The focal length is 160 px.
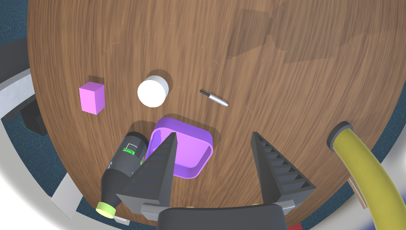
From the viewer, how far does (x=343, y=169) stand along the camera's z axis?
1.305ft

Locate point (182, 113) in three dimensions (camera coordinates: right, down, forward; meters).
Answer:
(-0.037, -0.002, 0.281)

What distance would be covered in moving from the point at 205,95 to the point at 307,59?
0.196 meters

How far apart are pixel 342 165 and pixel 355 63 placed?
37.8 centimetres

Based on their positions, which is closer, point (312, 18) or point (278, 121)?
point (312, 18)

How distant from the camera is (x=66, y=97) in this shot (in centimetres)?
26.3

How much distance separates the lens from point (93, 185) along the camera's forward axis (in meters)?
0.442

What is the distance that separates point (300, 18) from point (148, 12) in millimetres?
244

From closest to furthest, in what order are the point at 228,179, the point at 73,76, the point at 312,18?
1. the point at 312,18
2. the point at 73,76
3. the point at 228,179

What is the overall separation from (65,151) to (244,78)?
55.7 cm

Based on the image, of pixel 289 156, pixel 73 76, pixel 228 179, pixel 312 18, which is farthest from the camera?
pixel 228 179

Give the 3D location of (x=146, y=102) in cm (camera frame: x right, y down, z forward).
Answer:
(-9.2, -2.1, 24.1)

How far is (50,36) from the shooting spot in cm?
18.7

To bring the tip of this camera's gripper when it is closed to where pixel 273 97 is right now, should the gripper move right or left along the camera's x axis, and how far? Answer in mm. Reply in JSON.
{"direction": "right", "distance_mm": 117}

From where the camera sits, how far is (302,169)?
0.371 m

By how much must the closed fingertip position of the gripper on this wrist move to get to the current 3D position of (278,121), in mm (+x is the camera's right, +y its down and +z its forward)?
(139, -9, 143)

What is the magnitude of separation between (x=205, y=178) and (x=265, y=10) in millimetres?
384

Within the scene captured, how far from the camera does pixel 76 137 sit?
0.323 m

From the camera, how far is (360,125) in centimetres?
29.4

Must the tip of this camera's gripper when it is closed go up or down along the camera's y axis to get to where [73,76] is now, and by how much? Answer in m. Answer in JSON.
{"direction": "up", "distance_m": 0.101}

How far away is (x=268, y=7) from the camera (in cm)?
18.5

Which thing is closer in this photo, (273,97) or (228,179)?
(273,97)

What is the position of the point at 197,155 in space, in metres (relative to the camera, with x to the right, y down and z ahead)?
(-0.012, 0.088, 0.330)

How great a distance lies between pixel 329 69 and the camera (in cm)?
22.6

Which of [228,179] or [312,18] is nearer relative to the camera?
[312,18]

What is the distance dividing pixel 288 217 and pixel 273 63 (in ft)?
2.439

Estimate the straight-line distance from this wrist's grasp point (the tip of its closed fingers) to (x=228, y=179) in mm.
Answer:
285
